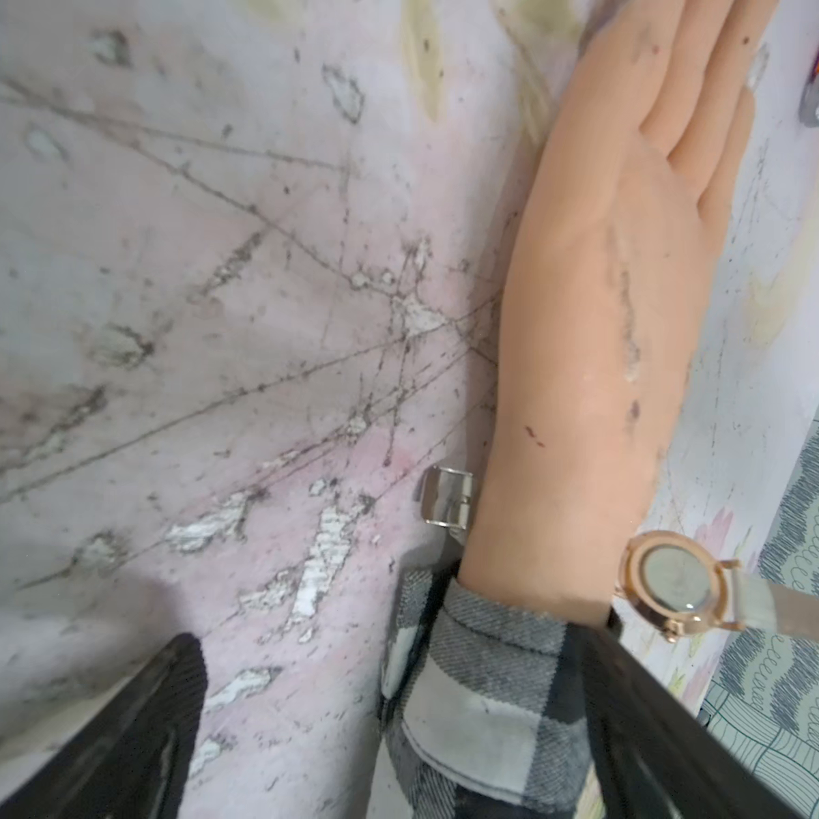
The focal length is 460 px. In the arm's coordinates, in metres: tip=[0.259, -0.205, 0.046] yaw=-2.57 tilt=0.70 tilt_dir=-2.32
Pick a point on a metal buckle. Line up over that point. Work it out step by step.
Metal buckle: at (448, 484)
Spot straight below the gripper: (311, 575)
Offset right in the picture ≈ 0.048 m
Offset up in the picture ≈ 0.010 m
Picture right, in the arm's axes = (cos(yaw), sin(yaw)) = (cos(-2.57), sin(-2.57)) = (-0.841, -0.541)
Picture up, in the arm's axes = (-sin(yaw), cos(yaw)) = (0.541, -0.841)
Move = offset right · picture right + offset up · picture up = 0.048 · (-0.841, -0.541) + 0.010 · (0.541, -0.841) = (-0.035, -0.034) m
Goal = tip + move = (0.259, -0.205) + (-0.035, -0.034) = (0.224, -0.239) m
Length of the move = √((-0.035)² + (-0.034)²) = 0.049 m
Lined up before moving (within 0.02 m)? 0.049 ≥ 0.02, so no
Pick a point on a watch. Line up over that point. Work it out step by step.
Watch: at (694, 592)
Spot straight below the gripper: (311, 575)
Offset right in the picture ≈ 0.108 m
Offset up in the picture ≈ -0.026 m
Picture right, in the arm's axes = (cos(yaw), sin(yaw)) = (cos(-2.57), sin(-2.57)) = (-0.841, -0.541)
Picture up, in the arm's axes = (-sin(yaw), cos(yaw)) = (0.541, -0.841)
Move = offset right · picture right + offset up · picture up = 0.108 · (-0.841, -0.541) + (-0.026) · (0.541, -0.841) = (-0.105, -0.037) m
Goal = tip + move = (0.259, -0.205) + (-0.105, -0.037) = (0.154, -0.242) m
Length of the move = √((-0.105)² + (-0.037)²) = 0.111 m
Lined up before moving (within 0.02 m)? 0.111 ≥ 0.02, so no
